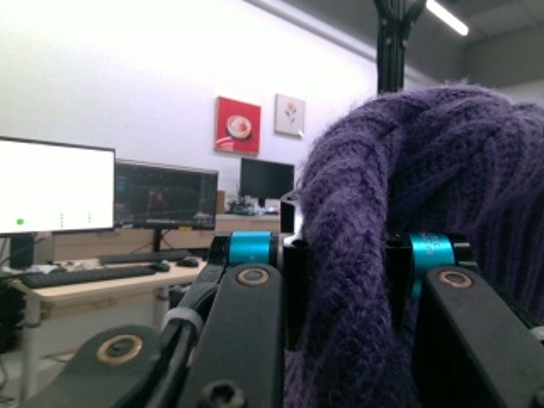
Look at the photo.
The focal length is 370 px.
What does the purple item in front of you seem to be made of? It seems to be made of fuzzy knitted yarn, like wool.
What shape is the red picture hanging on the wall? It is roughly square.
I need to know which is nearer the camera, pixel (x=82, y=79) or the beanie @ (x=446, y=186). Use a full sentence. Comparing how far pixel (x=82, y=79) and the beanie @ (x=446, y=186) are from the camera, the nearer is the beanie @ (x=446, y=186).
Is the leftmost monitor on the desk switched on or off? It is switched on, showing a mostly white screen.
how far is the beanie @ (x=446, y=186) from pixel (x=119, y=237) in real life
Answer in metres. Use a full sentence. The real-world distance between pixel (x=119, y=237) and the beanie @ (x=446, y=186) is approximately 2.58 meters.
